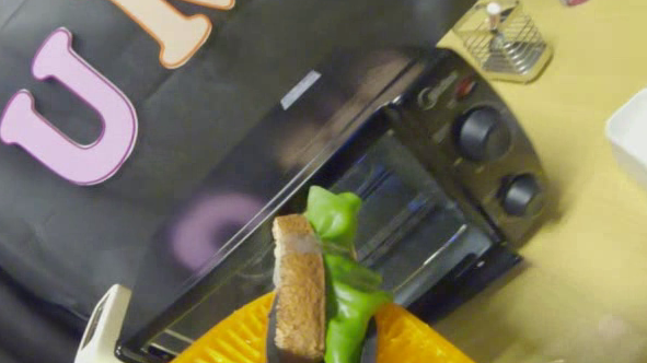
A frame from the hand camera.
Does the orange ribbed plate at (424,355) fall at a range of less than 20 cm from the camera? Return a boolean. true
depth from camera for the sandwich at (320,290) 11.4 cm
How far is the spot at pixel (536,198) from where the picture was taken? 22.3 cm
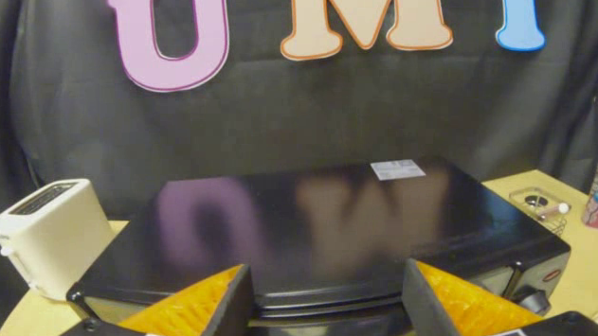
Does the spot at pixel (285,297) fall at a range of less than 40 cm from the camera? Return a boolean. true
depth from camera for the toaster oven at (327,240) 21.6 cm
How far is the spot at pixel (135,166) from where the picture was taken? 67.7 cm
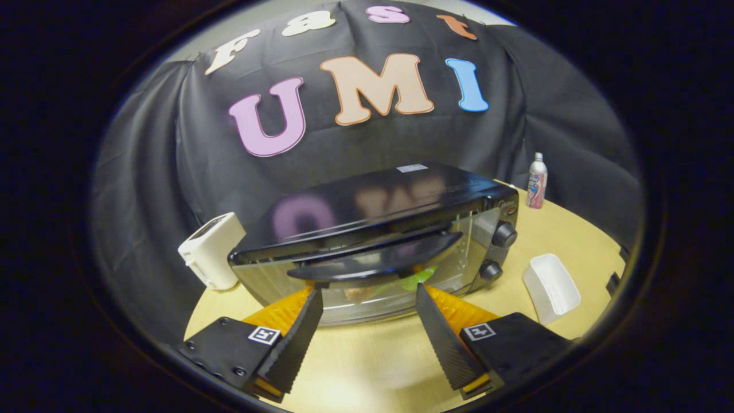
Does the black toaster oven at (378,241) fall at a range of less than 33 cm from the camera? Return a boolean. true
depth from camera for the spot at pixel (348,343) 20.3 cm
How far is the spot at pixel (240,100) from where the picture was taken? 44.1 cm
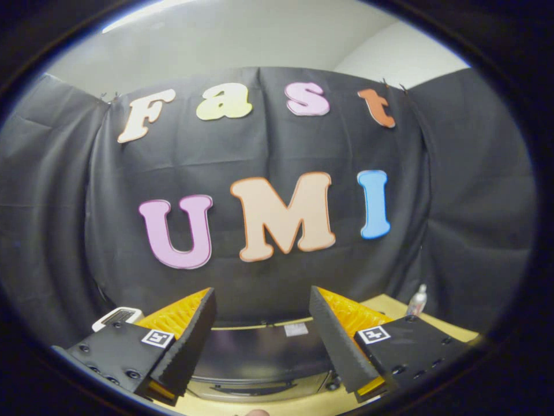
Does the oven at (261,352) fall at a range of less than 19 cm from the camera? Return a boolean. false
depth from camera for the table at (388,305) 63.3 cm
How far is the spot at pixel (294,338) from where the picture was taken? 47.5 cm
